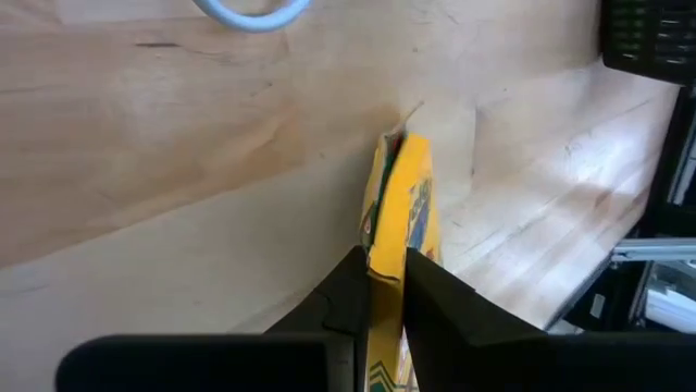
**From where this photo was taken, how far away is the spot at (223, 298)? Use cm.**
10.5 cm

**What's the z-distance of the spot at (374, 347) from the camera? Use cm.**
8.9 cm

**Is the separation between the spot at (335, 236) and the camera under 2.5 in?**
Nope

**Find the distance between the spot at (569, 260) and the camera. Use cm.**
32.4 cm

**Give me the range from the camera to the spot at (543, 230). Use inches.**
10.1 in

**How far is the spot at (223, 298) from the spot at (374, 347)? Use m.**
0.048 m

